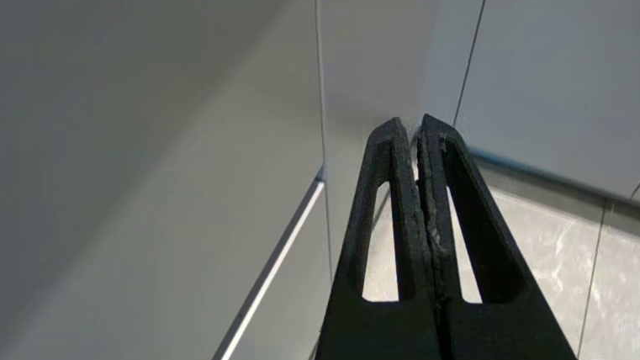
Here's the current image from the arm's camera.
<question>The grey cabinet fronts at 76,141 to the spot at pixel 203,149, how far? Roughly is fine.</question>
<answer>9 cm</answer>
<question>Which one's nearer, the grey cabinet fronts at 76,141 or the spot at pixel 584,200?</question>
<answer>The grey cabinet fronts at 76,141</answer>
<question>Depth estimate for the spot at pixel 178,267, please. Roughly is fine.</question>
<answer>31 cm</answer>
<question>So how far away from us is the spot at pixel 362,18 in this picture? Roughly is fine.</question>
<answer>44 cm</answer>
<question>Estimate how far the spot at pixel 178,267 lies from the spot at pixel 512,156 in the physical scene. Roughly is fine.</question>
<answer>79 cm</answer>
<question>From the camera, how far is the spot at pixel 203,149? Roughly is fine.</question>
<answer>28 cm</answer>
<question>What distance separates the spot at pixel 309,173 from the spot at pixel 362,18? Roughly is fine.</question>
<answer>14 cm</answer>
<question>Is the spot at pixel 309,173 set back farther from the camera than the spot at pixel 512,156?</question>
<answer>No</answer>
